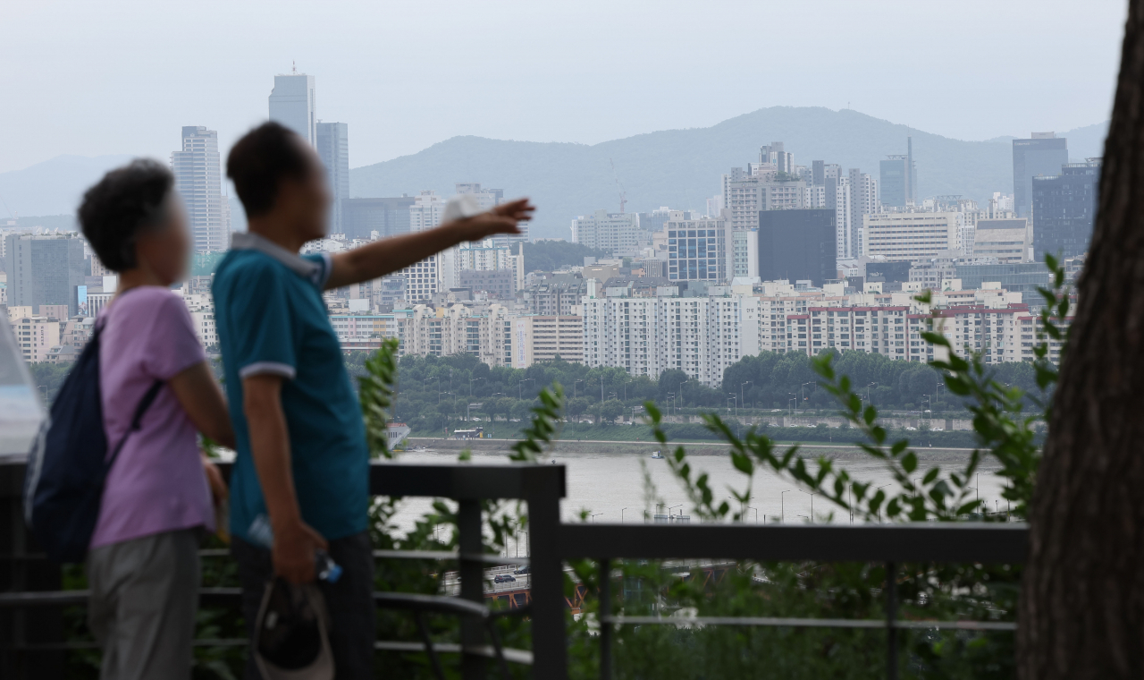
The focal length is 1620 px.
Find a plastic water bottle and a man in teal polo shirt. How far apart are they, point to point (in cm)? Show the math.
Plastic water bottle: pixel (268, 541), depth ≈ 312.1 cm
Man in teal polo shirt: pixel (305, 384), depth ≈ 314.3 cm
Offset across the image ≈ 31.1 cm
Depth offset = 314.3 − 312.1 = 2.2 cm
Distance = √(offset across the image² + depth offset²) = √(31.1² + 2.2²) = 31.2 cm
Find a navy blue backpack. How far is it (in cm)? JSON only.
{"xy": [72, 460], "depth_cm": 321.2}
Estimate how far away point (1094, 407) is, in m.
2.71
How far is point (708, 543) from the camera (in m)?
3.23
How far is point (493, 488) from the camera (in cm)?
336.1
